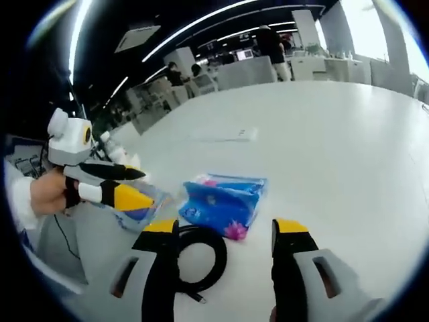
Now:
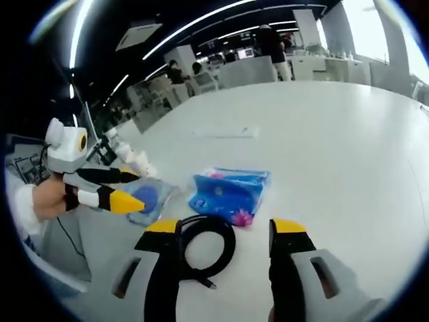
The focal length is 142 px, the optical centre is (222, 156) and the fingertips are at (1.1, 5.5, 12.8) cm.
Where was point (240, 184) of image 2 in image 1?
[233, 193]
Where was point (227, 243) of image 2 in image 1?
[218, 256]
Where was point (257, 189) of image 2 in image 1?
[253, 199]
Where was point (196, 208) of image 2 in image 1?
[187, 217]
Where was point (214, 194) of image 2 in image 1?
[207, 203]
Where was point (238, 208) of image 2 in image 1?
[231, 220]
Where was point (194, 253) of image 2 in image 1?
[184, 264]
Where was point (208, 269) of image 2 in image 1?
[198, 283]
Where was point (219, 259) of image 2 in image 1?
[210, 273]
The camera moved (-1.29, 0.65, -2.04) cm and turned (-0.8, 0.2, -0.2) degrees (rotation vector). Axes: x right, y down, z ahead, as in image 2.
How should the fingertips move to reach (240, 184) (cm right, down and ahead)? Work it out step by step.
In image 1: (233, 193)
Lens distortion: small
With the camera's turn undone = (233, 193) rotated by (0.8, -0.2, 0.2) degrees = (232, 191)
Parallax in x = 232 − 240 = -8 px, too small to triangulate
Estimated depth ≈ 22.5 cm
Right of the camera = (x − centre x) × depth / focal length = (240 − 222) × 22.5 / 142 = 2.9 cm
Down from the camera = (y − centre y) × depth / focal length = (184 − 156) × 22.5 / 142 = 4.4 cm
Offset = (right, down, depth) − fingertips = (2.9, 4.4, 22.5) − (1.1, 5.5, 12.8) = (1.8, -1.1, 9.7) cm
Between the fingers? no
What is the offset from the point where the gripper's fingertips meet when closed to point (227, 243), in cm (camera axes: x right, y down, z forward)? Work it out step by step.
In image 1: (218, 256)
Lens distortion: too large to triangulate
Estimated depth ≈ 17.0 cm
Right of the camera ≈ 0.7 cm
Down from the camera ≈ 11.9 cm
Offset = (right, down, depth) − fingertips = (0.7, 11.9, 17.0) − (1.1, 5.5, 12.8) = (-0.4, 6.4, 4.2) cm
Between the fingers? no
